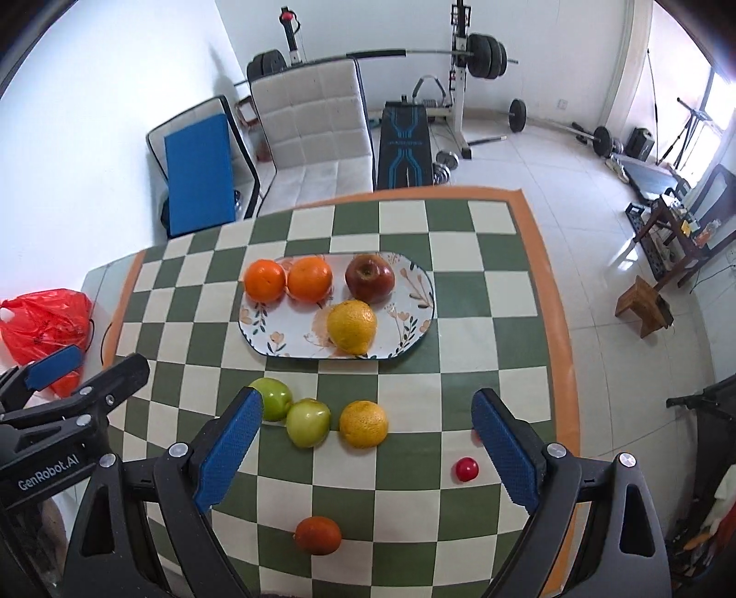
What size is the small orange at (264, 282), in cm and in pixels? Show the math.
Real size ≈ 6.2 cm
Endpoints: (264, 259), (264, 302)
Size in pixels = 302 - 259 = 43 px
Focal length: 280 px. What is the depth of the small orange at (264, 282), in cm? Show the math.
Depth = focal length · real size / size in pixels = 280 · 6.2 / 43 = 40.4 cm
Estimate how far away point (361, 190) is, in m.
0.931
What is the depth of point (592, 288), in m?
1.129
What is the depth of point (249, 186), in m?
1.051
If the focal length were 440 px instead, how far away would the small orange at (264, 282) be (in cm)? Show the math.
Depth = focal length · real size / size in pixels = 440 · 6.2 / 43 = 63.4 cm
